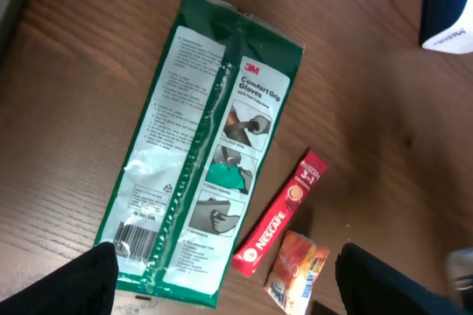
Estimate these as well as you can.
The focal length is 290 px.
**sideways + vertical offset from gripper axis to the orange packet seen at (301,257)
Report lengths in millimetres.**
Go 77 mm right and 143 mm down.

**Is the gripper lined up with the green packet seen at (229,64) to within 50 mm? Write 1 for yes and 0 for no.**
1

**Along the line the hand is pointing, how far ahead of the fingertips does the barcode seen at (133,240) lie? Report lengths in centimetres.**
13.5 cm forward.

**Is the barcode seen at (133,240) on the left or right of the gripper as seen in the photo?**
Pretty sure it's left.

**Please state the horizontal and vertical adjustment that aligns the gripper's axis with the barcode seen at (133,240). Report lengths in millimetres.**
Move the gripper 86 mm left and 115 mm down.

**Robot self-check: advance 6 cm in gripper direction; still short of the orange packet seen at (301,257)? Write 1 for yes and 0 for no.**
1

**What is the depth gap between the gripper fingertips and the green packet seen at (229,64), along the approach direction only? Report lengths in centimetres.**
That'd be 22.5 cm.

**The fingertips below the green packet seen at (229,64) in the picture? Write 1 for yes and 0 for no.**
1.

